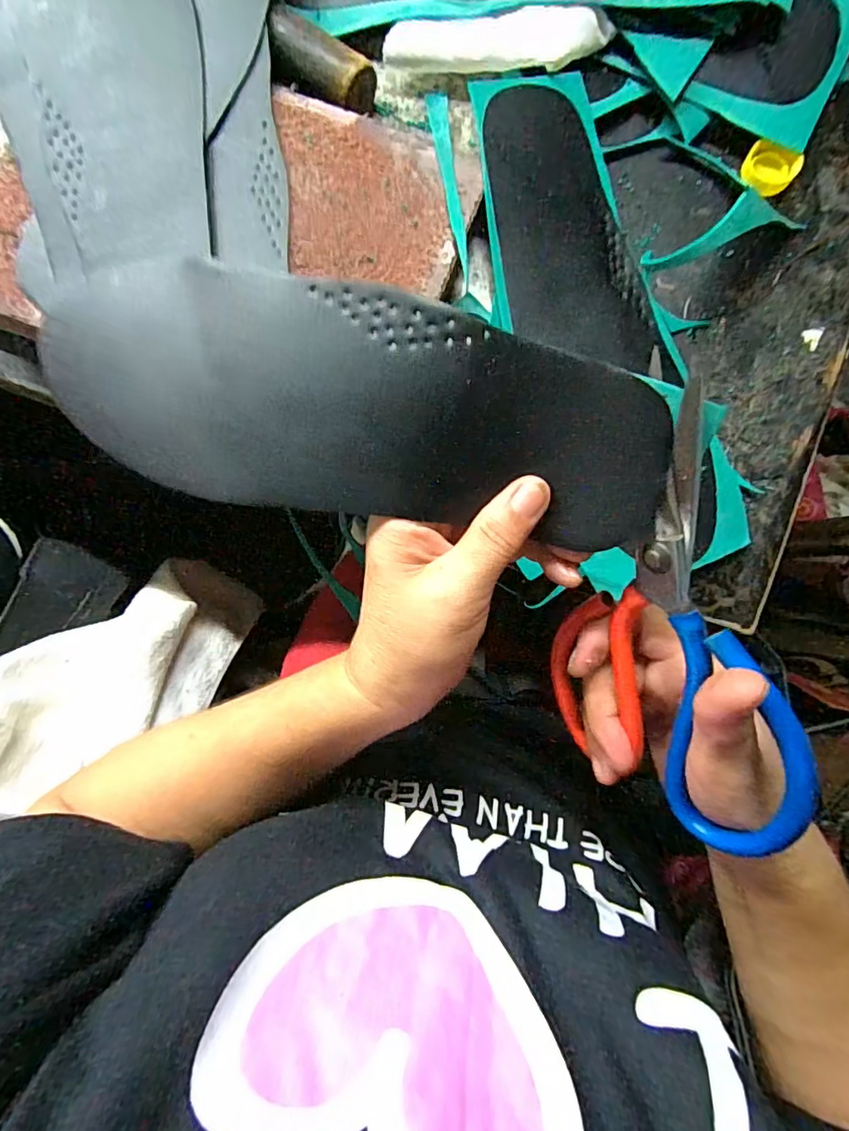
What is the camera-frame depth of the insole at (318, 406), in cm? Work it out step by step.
Opposite edges: (39, 354), (669, 450)
True size parallel to the image plane ≈ 26.3 cm
Size in the image = √((669 − 39)² + (450 − 354)²) = 637 px
Focal length ≈ 510 px
Distance = focal length × true size / size in the image = 510 × 26.3 / 637 = 21.1 cm
